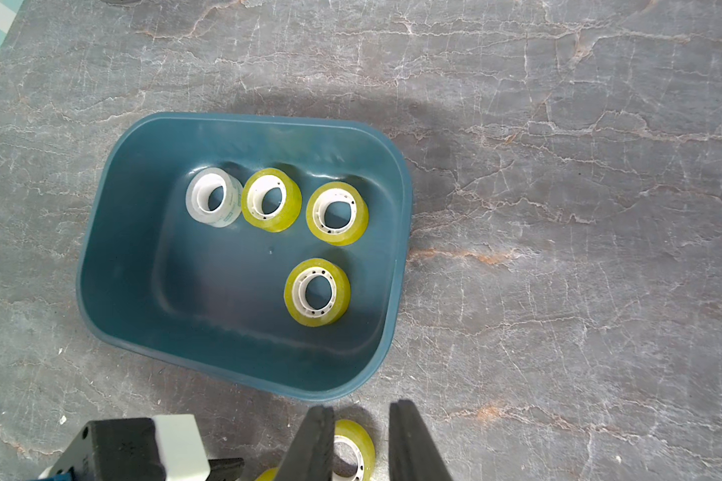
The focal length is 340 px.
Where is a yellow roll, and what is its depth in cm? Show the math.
Position in the image: (336, 190)
Opposite edges: (309, 199), (366, 227)
Apparent span = √((366 − 309)² + (227 − 199)²) = 64 px
Actual span ≈ 5.1 cm
Distance = focal length × actual span ÷ apparent span = 340 × 5.1 ÷ 64 = 27.1 cm
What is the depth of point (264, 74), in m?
0.325
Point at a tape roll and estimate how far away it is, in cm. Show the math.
Position in the image: (316, 267)
Opposite edges: (284, 292), (350, 292)
Apparent span = 350 − 284 = 66 px
Actual span ≈ 5.2 cm
Distance = focal length × actual span ÷ apparent span = 340 × 5.2 ÷ 66 = 26.8 cm
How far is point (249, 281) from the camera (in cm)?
28.9
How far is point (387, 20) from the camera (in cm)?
30.2
